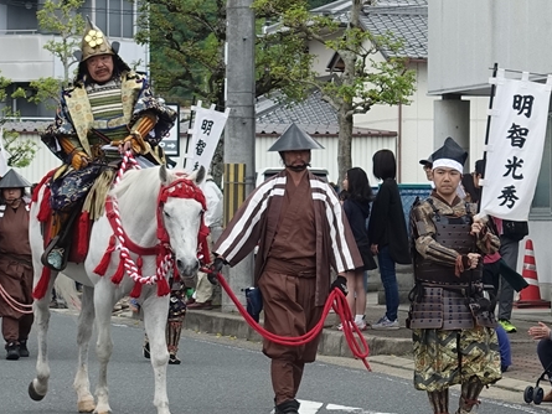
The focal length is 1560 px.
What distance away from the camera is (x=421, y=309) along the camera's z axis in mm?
10519

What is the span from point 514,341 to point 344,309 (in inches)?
241

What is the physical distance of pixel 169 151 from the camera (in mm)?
23947

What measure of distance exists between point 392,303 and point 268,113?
30.5 m

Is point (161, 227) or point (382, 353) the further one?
point (382, 353)

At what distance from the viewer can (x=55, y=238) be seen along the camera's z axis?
12035 millimetres

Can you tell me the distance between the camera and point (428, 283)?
10.5 meters

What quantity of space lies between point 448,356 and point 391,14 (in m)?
33.9

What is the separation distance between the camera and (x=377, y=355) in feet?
53.7

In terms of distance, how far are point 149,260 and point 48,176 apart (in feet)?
6.30

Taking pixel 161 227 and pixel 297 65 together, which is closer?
pixel 161 227

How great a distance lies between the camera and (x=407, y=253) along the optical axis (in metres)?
17.7

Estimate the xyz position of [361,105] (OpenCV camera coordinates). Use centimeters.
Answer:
(135, -160, 2457)

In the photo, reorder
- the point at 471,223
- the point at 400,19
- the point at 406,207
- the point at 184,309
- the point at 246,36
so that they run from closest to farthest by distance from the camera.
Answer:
the point at 471,223 → the point at 184,309 → the point at 246,36 → the point at 406,207 → the point at 400,19

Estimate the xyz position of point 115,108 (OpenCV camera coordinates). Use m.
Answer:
(-1.25, -0.77, 12.15)

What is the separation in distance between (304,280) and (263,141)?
33.1m

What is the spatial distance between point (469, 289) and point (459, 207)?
0.56 metres

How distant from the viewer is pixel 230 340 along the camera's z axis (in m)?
19.2

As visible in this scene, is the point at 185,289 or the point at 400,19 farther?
the point at 400,19

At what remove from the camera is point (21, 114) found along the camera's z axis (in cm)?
5197

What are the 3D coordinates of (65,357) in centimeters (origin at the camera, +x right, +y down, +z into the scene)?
(-224, 160, 1655)

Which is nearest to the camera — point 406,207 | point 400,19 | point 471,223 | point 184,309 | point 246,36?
point 471,223

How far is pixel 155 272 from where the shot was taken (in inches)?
434
